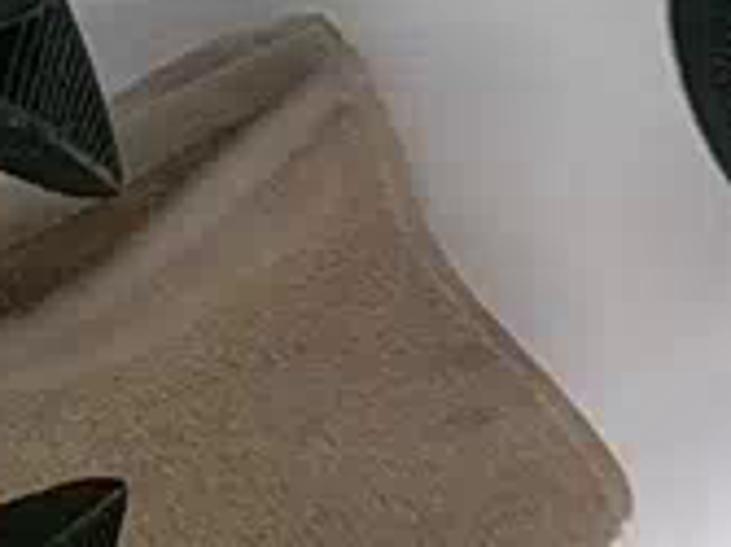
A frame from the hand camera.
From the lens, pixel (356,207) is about 292 millimetres away.
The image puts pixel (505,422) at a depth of 282 millimetres.
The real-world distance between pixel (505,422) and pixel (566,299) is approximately 78 millimetres.
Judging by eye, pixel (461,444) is 278 millimetres from the camera.
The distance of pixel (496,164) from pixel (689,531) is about 165 millimetres.
